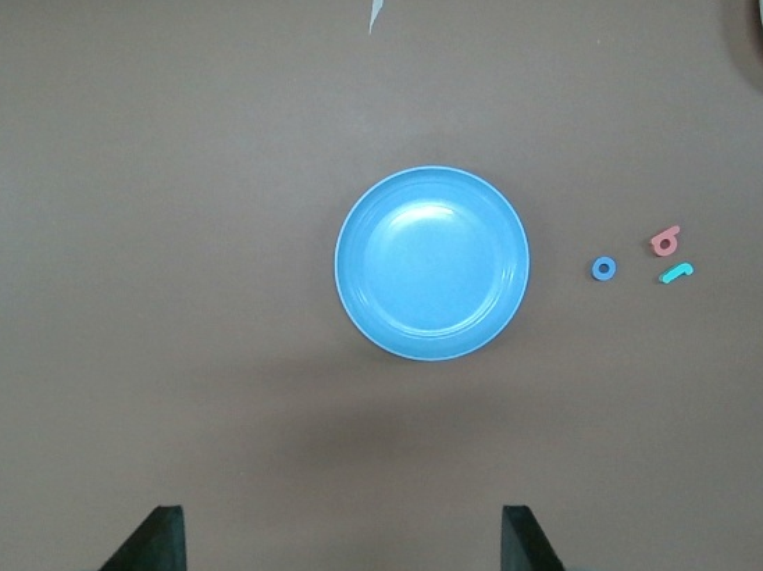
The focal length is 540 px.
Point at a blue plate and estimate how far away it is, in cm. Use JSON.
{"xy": [431, 260], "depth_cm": 56.5}
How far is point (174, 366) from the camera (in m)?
0.589
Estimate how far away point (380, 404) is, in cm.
59.5
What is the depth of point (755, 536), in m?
0.618
